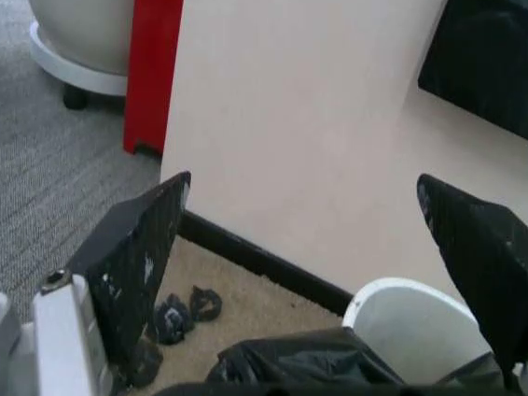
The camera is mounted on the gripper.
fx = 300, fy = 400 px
Side to side, the width of the small dark scrap at <204, 301> is about 2 inches.
Of the small dark scrap at <204, 301> and the garbage bag at <331, 355>, the camera is farther from the small dark scrap.
